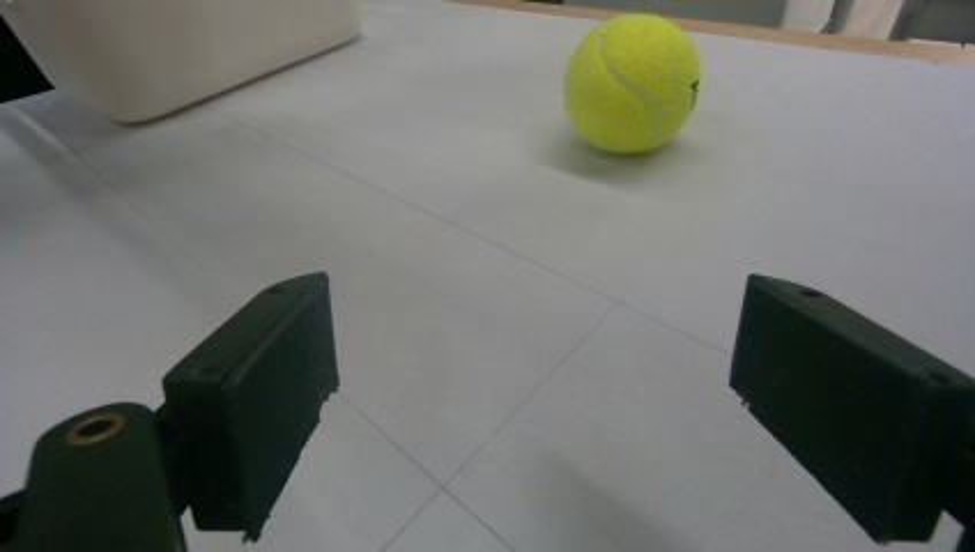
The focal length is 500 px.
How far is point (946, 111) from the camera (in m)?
0.272
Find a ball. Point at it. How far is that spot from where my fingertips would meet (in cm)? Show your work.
Where the fingertips would meet: at (526, 304), depth ≈ 11.2 cm
Ball: at (631, 86), depth ≈ 22.7 cm
Ahead = object depth - fingertip depth = 22.7 - 11.2 = 11.5 cm
Right of the fingertips ≈ 5.7 cm
Down from the fingertips ≈ -9.3 cm
Distance = √(ahead² + right² + down²) = √(11.5² + 5.7² + (-9.3)²) = 15.9 cm
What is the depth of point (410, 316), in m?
0.195
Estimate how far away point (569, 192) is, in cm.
24.9
